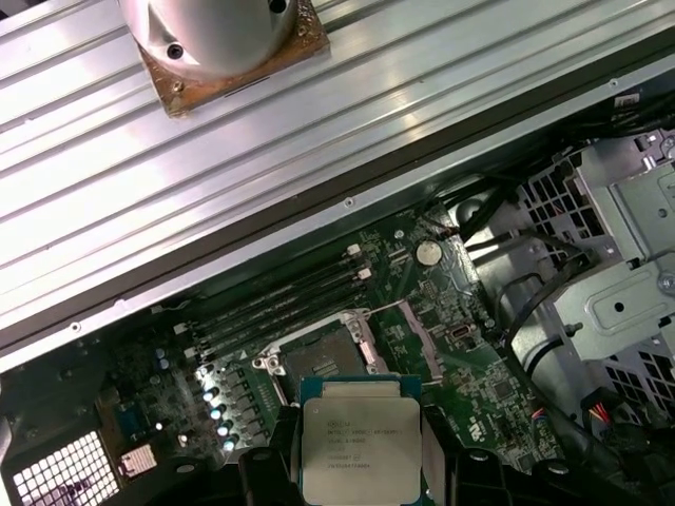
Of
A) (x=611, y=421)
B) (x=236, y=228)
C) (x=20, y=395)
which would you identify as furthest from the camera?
(x=611, y=421)

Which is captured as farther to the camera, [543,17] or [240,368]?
[543,17]

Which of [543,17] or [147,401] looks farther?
[543,17]

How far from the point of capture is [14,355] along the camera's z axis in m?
0.187

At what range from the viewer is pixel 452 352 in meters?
0.332

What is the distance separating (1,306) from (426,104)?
0.414 m

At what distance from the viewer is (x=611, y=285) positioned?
253 mm

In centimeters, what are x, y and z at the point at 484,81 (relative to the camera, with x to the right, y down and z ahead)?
(13.1, -15.8, 37.1)

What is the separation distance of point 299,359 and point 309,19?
0.293m

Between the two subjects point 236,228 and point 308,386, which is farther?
point 236,228

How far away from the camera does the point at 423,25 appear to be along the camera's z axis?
0.376 m

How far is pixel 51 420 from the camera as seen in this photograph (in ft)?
0.789

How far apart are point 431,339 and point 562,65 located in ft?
0.890

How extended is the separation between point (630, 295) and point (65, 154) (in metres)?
0.451

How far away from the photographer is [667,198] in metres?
0.257

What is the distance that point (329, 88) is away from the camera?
372 mm

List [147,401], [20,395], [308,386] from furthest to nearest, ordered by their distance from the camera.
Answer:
[147,401] > [20,395] > [308,386]

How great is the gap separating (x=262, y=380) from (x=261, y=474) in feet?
0.804

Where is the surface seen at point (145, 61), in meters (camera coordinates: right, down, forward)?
(-0.171, -0.174, 0.366)

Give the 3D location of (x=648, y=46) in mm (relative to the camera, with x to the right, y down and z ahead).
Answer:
(147, -100, 196)

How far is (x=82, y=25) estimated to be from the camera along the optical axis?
37.8cm

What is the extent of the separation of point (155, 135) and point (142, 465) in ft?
0.884

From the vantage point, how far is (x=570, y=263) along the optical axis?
26.9 cm
